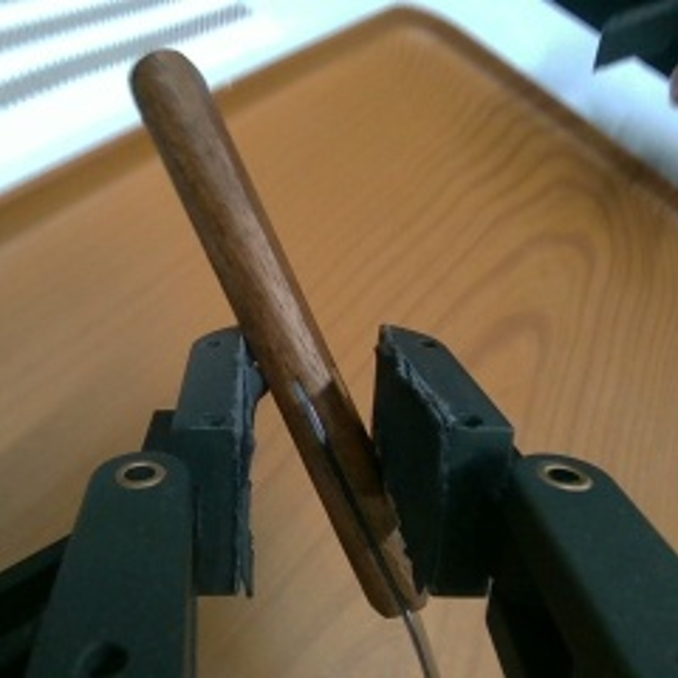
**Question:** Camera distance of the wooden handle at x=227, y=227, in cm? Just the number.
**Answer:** 9.1

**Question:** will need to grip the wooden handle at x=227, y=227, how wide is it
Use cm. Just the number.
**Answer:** 1.1

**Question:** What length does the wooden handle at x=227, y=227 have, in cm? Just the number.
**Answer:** 9.1

